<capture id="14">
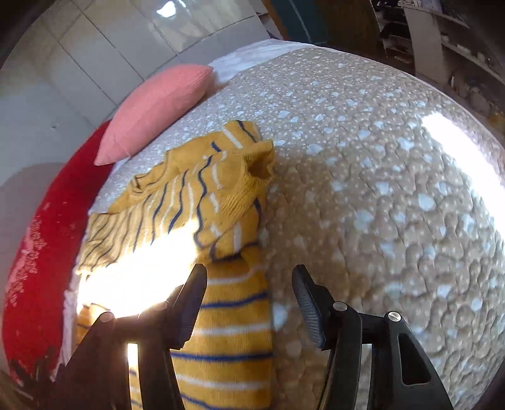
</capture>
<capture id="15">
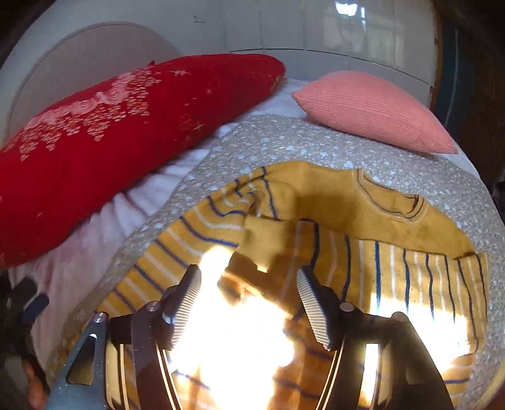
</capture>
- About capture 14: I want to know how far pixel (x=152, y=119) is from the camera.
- The camera is separated from pixel (x=152, y=119) by 41.2 centimetres.
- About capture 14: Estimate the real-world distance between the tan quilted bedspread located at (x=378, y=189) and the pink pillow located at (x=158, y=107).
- The Euclidean distance from the tan quilted bedspread located at (x=378, y=189) to the pink pillow located at (x=158, y=107) measures 49.3 centimetres.
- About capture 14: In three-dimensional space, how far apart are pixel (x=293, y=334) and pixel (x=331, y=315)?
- The distance from pixel (x=293, y=334) to pixel (x=331, y=315) is 4.9 centimetres.
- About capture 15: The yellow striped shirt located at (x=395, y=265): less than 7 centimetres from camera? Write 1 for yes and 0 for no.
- 0
